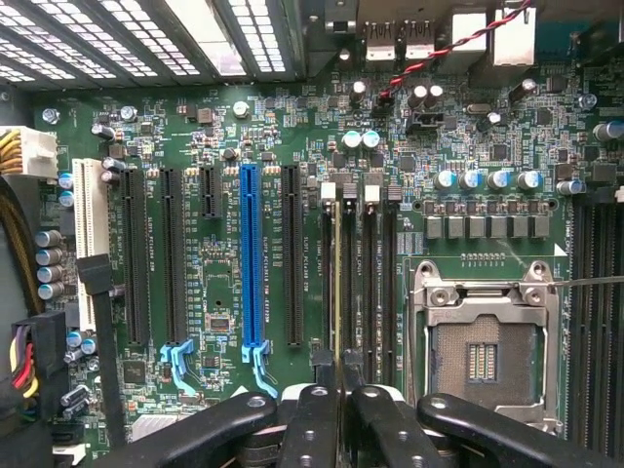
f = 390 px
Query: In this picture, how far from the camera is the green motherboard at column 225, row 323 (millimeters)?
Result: Close to 203 millimeters.
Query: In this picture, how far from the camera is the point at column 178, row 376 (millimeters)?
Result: Close to 192 millimeters.
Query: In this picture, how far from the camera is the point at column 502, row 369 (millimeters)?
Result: Close to 195 millimeters.
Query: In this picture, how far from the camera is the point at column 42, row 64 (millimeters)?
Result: Close to 169 millimeters.
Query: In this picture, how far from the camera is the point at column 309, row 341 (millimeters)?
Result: Close to 201 millimeters.
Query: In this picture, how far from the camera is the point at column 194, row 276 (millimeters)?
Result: Close to 202 millimeters.
